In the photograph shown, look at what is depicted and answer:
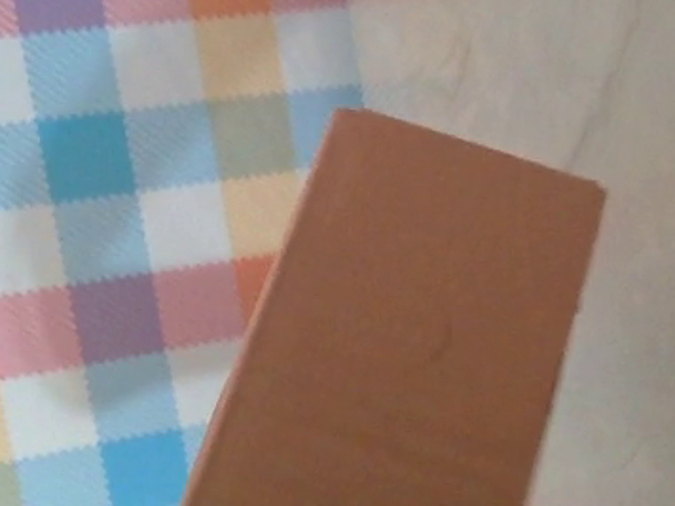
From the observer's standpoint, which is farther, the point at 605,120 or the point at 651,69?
the point at 605,120

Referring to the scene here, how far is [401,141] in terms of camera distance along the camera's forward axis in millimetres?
103

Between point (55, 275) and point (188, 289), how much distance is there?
0.137 meters

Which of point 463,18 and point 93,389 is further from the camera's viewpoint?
point 93,389

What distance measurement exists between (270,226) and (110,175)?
0.176 m

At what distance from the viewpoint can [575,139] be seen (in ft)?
1.210

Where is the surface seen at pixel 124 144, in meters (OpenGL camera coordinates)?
(-0.226, 0.114, -0.822)

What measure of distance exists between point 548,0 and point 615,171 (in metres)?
0.100

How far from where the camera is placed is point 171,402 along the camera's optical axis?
2.718 feet

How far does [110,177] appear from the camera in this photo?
0.820 metres

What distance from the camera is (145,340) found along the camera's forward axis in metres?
0.823

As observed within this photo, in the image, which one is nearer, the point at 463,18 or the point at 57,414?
the point at 463,18

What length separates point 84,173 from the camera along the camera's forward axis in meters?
0.815

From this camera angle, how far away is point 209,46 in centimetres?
83.8

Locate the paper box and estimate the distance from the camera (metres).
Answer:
[383,472], 0.085 metres

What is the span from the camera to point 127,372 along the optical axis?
820 millimetres

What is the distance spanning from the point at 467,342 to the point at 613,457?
0.326 metres

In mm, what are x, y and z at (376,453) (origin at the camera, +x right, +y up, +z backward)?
(5, -24, -86)
